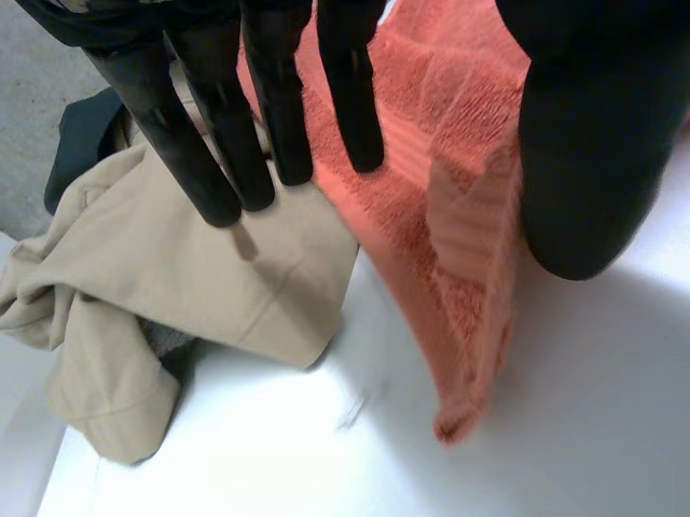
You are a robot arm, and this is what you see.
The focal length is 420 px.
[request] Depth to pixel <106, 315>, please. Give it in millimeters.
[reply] Maybe 226 mm.
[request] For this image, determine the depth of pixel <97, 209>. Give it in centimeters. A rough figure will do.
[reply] 26 cm, roughly.
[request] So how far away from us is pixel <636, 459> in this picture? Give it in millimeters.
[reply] 119 mm.
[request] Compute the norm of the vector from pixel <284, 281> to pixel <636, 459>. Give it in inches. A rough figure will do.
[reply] Around 6 in, point to point.
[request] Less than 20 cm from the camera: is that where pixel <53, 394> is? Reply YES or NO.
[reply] NO
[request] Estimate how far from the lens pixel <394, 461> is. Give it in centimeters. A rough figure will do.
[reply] 16 cm.
